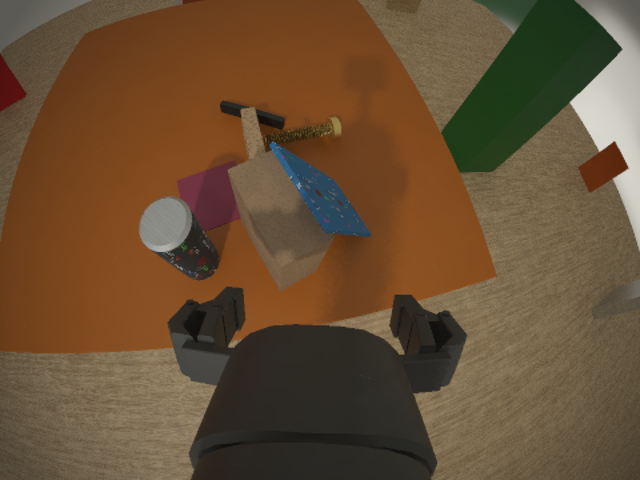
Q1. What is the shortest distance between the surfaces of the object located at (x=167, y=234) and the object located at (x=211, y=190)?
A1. 1.1 centimetres

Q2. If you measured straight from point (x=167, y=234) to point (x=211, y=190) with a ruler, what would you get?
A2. 17.5 centimetres

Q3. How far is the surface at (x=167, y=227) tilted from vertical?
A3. 90 degrees

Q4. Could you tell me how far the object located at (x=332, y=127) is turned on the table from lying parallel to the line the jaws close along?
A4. 22 degrees

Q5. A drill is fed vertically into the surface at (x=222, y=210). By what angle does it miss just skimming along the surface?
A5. 90 degrees

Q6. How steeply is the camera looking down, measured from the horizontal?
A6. 69 degrees

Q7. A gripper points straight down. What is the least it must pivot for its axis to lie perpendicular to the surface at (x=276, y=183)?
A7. 0 degrees

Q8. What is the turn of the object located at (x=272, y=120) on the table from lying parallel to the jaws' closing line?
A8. 16 degrees

